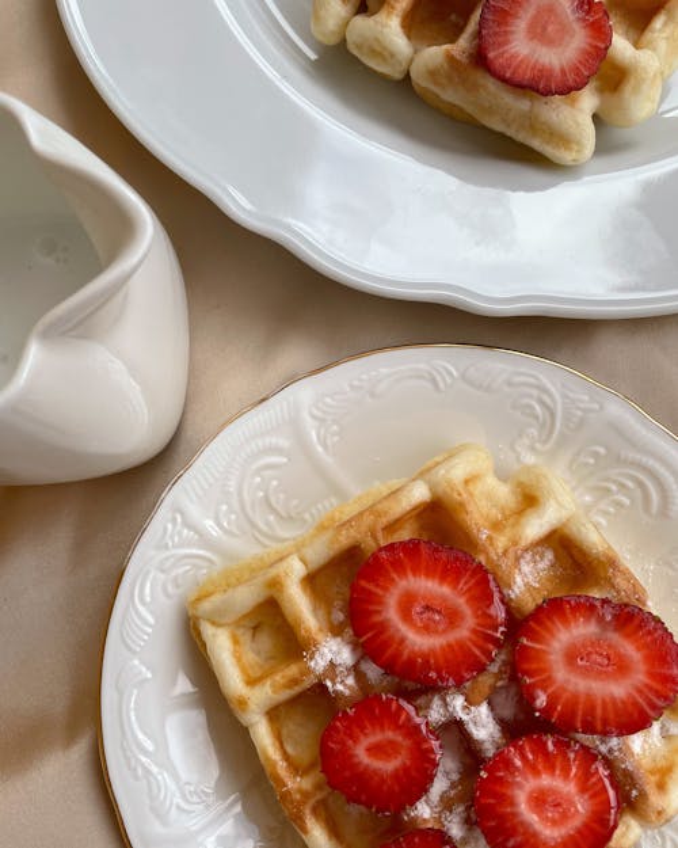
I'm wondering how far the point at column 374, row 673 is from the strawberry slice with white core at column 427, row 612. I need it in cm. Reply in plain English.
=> A straight line from the strawberry slice with white core at column 427, row 612 to the point at column 374, row 673 would be 2.0 centimetres long.
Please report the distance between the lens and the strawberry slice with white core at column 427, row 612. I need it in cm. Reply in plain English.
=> The camera sees the strawberry slice with white core at column 427, row 612 at a depth of 39.1 centimetres.
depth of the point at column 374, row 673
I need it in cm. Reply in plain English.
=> The point at column 374, row 673 lies at roughly 39.9 centimetres from the camera.
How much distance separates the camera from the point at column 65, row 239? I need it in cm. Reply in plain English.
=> In this image, the depth of the point at column 65, row 239 is roughly 41.5 centimetres.
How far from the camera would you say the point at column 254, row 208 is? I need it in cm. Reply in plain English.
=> Looking through the camera, the point at column 254, row 208 is about 41.9 centimetres away.
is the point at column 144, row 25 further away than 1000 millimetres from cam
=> no
